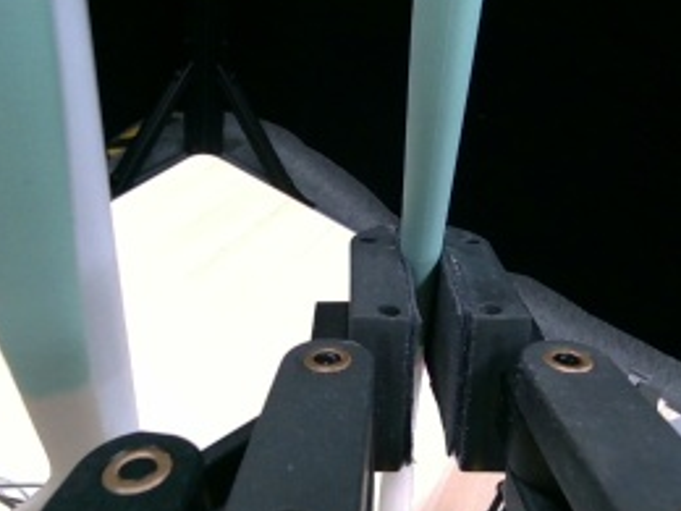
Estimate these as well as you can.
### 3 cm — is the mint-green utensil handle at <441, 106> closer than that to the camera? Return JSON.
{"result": false}

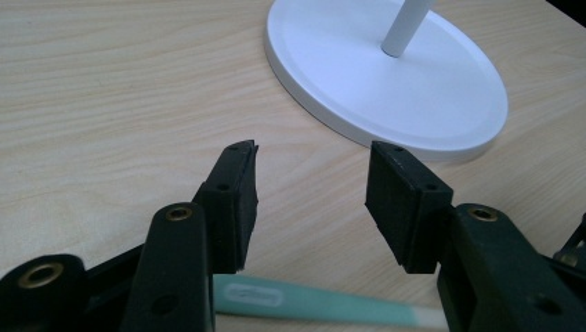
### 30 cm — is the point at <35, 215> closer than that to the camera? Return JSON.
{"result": true}

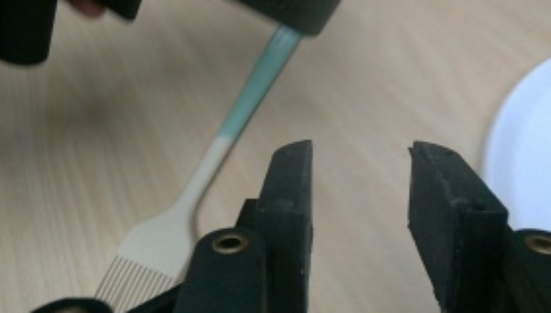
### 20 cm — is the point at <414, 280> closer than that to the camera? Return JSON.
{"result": true}

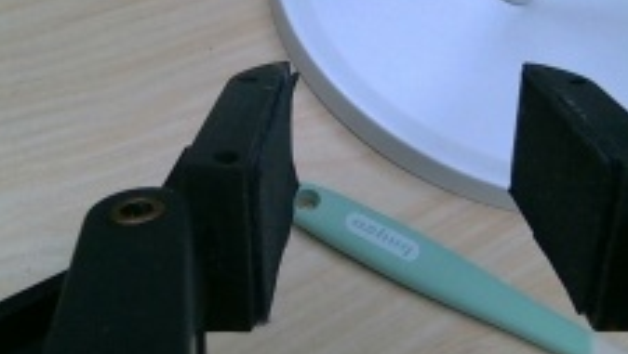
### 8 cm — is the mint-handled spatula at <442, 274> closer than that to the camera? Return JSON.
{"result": false}

